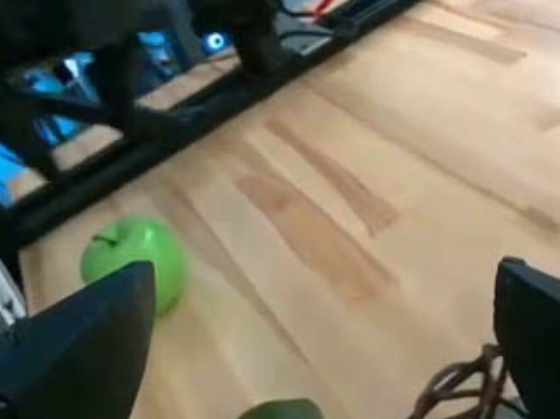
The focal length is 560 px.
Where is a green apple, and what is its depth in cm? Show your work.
Position in the image: (137, 240)
Edges: (92, 239), (184, 278)
Apparent size = √((184 − 92)² + (278 − 239)²) = 100 px
Physical size ≈ 8.1 cm
Depth = focal length × physical size / apparent size = 560 × 8.1 / 100 = 45.4 cm
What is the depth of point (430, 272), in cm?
40.0
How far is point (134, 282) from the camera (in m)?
0.093
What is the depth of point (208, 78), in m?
0.751
